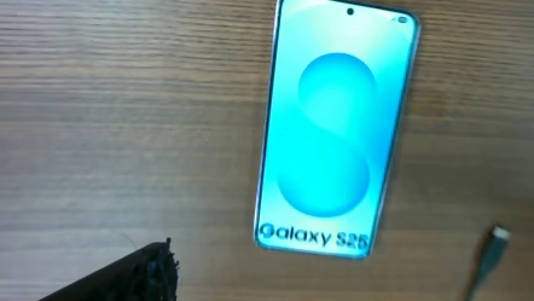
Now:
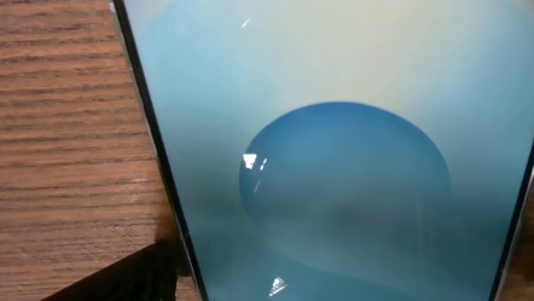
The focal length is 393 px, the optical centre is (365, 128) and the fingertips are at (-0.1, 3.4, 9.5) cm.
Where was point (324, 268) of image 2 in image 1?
[320, 125]
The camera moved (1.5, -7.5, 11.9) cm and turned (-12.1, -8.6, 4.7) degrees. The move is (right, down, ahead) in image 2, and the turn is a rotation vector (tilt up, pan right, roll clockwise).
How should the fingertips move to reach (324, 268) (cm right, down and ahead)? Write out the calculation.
In image 1: (320, 125)
Lens distortion: small
Corrected for the turn = (320, 125) rotated by (12.1, 8.6, -4.7) degrees = (375, 42)
Disparity in y = 42 - 268 = -226 px
Pixels from centre = 42 - 128 = -86 px
Depth = (focal length * move down - pixels from centre * move ahead) / disparity = (393 * (-7.5) - (-86) * 11.9) / (-226) = (-2947.5 - (-1023.4)) / (-226) = -1924.1 / (-226) = 8.5 cm
Right of the camera = (x - centre x) * depth / focal length = (324 - 365) * 8.5 / 393 = -0.9 cm
Down from the camera = (y - centre y) * depth / focal length = (268 - 128) * 8.5 / 393 = 3.0 cm
From the fingertips = (right, down, depth) - fingertips = (-0.9, 3.0, 8.5) - (-0.1, 3.4, 9.5) = (-0.8, -0.4, -1.0) cm
Between the fingers? yes
